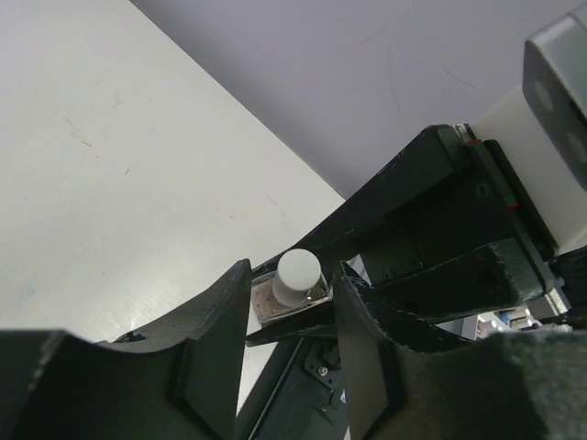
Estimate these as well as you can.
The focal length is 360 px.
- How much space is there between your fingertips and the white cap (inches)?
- 0.7 inches
